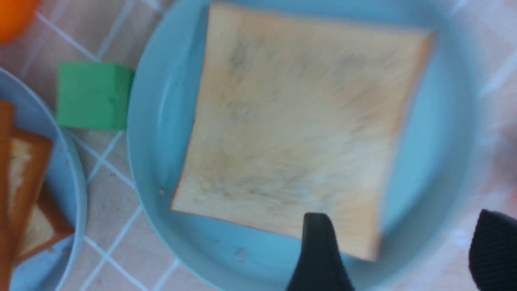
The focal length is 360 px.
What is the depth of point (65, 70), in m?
0.200
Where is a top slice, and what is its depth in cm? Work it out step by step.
Location: (309, 80)
Edges: (280, 233), (322, 19)
Size in pixels = √((322 - 280)² + (233 - 19)²) = 218 px
True size ≈ 11.4 cm
Depth = focal length · true size / size in pixels = 360 · 11.4 / 218 = 18.8 cm
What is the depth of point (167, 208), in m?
0.220
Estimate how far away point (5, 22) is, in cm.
21.2
